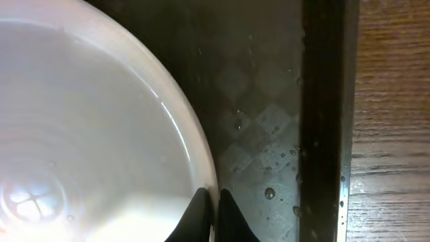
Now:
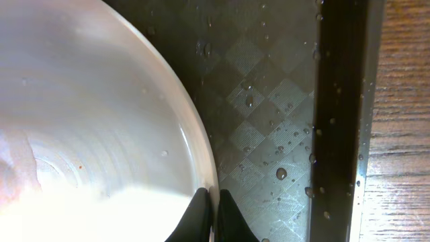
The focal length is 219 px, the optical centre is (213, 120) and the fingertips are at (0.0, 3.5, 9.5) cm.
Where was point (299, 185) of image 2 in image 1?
[287, 204]
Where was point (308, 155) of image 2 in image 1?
[294, 175]
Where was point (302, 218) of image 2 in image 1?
[291, 236]
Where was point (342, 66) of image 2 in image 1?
[324, 91]
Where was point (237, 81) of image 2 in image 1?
[226, 105]
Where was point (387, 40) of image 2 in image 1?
[364, 68]
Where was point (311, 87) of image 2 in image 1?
[296, 110]
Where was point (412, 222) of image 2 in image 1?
[396, 239]
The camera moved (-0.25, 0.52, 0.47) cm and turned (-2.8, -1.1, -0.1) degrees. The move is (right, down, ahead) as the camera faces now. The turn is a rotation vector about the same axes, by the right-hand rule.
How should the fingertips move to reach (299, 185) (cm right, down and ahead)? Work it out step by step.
Match in image 1: (287, 204)
Lens distortion: small
With the camera's turn undone = (287, 204) rotated by (2.8, 1.1, 0.1) degrees = (290, 193)
Parallax in x = 290 - 299 = -9 px, too small to triangulate
Depth by eye ≈ 10.2 cm
Right of the camera = (x - centre x) * depth / focal length = (299 - 213) * 10.2 / 219 = 4.0 cm
Down from the camera = (y - centre y) * depth / focal length = (185 - 120) * 10.2 / 219 = 3.0 cm
Offset = (right, down, depth) - fingertips = (4.0, 3.0, 10.2) - (0.0, 3.5, 9.5) = (4.0, -0.5, 0.7) cm
Between the fingers? maybe
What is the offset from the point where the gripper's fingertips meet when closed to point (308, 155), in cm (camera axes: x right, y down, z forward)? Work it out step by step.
Match in image 1: (294, 175)
Lens distortion: small
With the camera's turn undone = (294, 175) rotated by (2.8, 1.1, 0.1) degrees = (298, 164)
Parallax in x = 298 - 308 = -10 px
Pixels from centre = 298 - 213 = 85 px
Depth = (focal length * move right - pixels from centre * move ahead) / parallax = (219 * (-0.25) - 85 * 0.47) / (-10) = (-54.75 - 39.95) / (-10) = -94.7 / (-10) = 9.5 cm
Right of the camera = (x - centre x) * depth / focal length = (308 - 213) * 9.5 / 219 = 4.1 cm
Down from the camera = (y - centre y) * depth / focal length = (155 - 120) * 9.5 / 219 = 1.5 cm
Offset = (right, down, depth) - fingertips = (4.1, 1.5, 9.5) - (0.0, 3.5, 9.5) = (4.1, -2.0, 0.0) cm
Between the fingers? maybe
